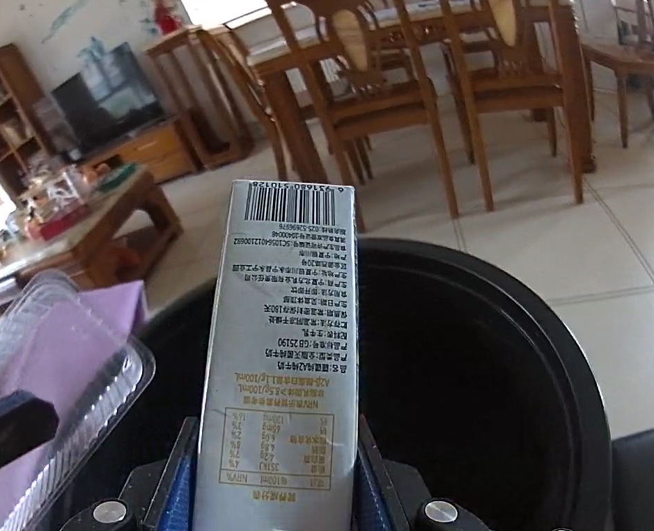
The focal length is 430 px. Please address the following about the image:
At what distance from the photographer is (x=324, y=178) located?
2.081 meters

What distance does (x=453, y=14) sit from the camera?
4.167 feet

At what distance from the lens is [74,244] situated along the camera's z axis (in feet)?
5.228

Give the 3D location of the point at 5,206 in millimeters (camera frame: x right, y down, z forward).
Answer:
(-3211, -738, 3480)

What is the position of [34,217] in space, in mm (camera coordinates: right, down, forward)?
(-1590, -325, 1983)

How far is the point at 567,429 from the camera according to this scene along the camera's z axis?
14.9 cm

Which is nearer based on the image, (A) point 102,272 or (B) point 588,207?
(B) point 588,207

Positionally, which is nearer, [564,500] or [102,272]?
[564,500]

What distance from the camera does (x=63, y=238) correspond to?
5.458 ft

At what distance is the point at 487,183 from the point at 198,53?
7.586 feet

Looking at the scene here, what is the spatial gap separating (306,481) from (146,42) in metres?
3.900

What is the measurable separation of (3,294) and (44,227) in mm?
459

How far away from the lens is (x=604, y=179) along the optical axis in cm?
160.3

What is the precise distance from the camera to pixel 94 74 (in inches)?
119.71

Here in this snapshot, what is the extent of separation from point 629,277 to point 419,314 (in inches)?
50.16

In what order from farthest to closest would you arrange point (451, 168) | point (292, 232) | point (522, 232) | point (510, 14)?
point (451, 168)
point (522, 232)
point (510, 14)
point (292, 232)

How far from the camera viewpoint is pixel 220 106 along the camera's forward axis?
3.065 metres

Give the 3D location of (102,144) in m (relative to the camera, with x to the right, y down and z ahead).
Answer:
(-1.954, -1.156, 3.389)

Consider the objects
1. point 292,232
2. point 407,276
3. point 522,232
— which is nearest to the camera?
point 292,232

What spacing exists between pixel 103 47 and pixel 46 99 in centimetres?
72.3

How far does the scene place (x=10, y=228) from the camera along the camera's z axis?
7.008 feet

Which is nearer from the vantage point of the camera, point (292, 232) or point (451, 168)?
point (292, 232)

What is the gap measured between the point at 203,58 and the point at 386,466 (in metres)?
3.321
